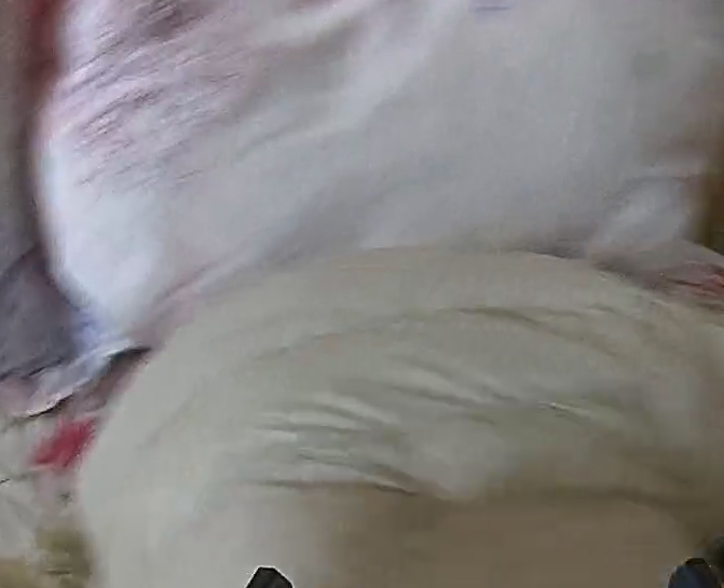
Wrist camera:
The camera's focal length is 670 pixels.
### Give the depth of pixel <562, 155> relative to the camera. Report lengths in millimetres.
about 411 mm

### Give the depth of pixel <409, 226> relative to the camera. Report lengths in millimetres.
about 389 mm

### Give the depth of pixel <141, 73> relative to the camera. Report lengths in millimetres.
about 318 mm

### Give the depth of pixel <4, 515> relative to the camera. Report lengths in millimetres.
about 254 mm

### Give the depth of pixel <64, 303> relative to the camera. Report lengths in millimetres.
about 353 mm

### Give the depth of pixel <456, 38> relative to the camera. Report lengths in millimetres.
about 376 mm

